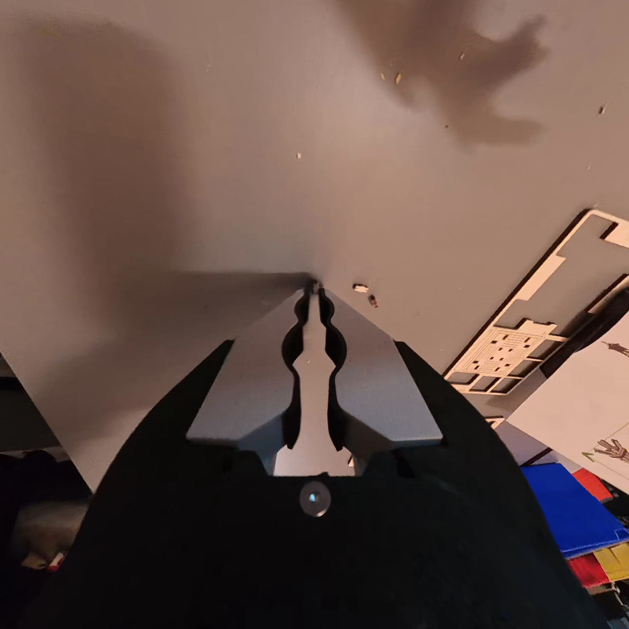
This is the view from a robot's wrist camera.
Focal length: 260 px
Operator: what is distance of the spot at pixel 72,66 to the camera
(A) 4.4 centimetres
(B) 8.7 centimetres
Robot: (B) 8.7 centimetres
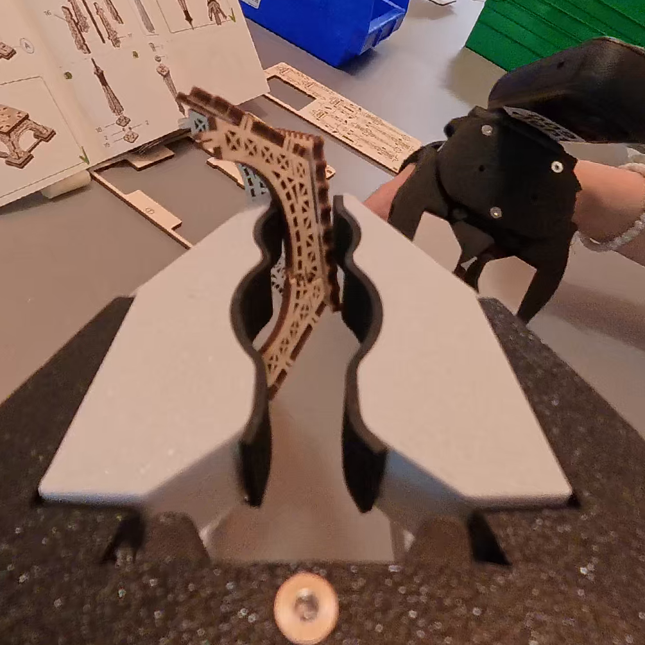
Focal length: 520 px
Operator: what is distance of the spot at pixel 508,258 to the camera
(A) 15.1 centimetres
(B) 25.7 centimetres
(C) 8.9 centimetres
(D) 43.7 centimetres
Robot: (B) 25.7 centimetres
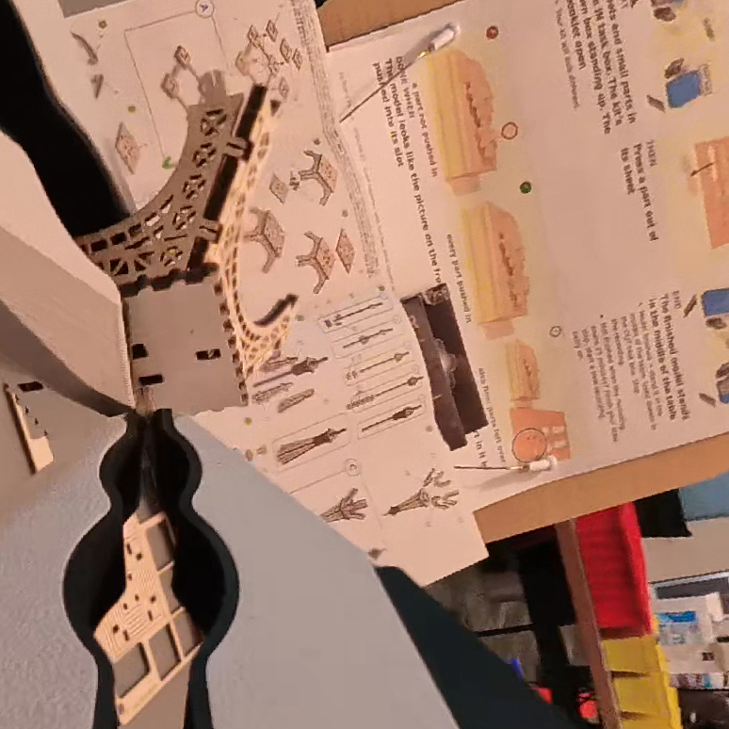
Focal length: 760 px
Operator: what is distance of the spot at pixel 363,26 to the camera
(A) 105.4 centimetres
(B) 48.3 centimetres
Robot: (B) 48.3 centimetres
